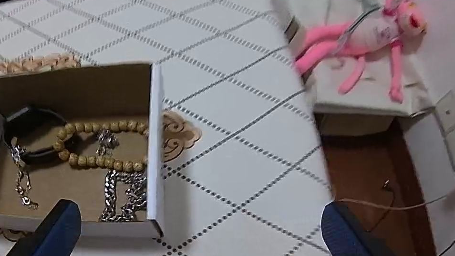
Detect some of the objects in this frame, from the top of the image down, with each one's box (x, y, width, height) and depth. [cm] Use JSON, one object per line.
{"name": "black wristband", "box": [3, 106, 78, 59], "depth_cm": 23.8}
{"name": "wooden bead bracelet", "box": [52, 120, 97, 53], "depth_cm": 23.0}
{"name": "silver chain bracelet", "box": [10, 144, 29, 66], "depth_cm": 23.2}
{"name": "silver chain bracelet", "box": [99, 170, 48, 52], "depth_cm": 23.9}

